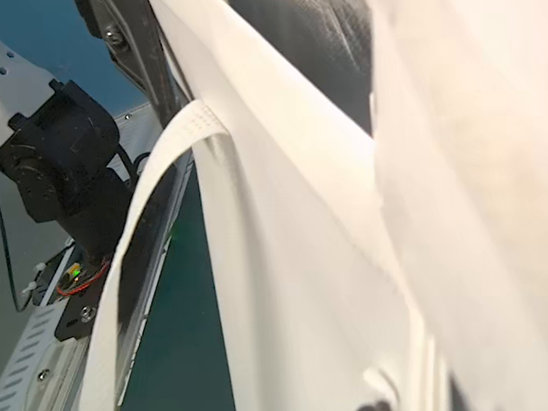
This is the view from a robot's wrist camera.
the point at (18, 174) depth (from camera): 49 cm.
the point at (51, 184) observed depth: 49 cm.
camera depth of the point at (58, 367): 50 cm.
